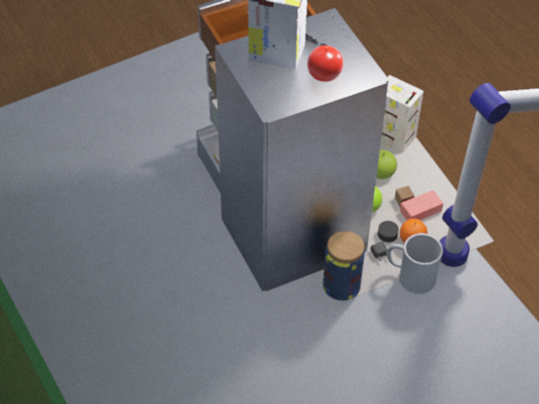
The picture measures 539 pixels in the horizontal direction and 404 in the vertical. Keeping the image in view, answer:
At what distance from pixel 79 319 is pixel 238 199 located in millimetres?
429

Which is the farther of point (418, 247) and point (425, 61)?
point (425, 61)

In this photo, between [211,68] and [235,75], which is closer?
[235,75]

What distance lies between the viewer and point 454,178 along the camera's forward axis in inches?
149.06

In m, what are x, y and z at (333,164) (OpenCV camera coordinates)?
(0.128, -0.074, 2.285)

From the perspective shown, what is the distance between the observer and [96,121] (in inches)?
111.68

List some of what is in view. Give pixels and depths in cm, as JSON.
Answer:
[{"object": "cap", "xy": [387, 231], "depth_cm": 260.2}]

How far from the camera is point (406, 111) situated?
2671mm

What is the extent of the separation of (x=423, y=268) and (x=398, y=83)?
19.28 inches

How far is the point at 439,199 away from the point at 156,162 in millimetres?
676

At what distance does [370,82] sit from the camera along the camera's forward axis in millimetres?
2166

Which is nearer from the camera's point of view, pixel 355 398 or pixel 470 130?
pixel 355 398

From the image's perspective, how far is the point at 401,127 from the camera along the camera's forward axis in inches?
107.08

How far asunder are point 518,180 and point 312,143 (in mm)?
1743

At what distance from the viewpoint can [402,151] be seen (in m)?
2.78

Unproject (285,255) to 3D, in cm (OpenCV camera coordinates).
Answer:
(3.5, 11.4, 245.1)

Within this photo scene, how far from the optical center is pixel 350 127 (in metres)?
2.22

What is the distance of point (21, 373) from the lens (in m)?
2.18
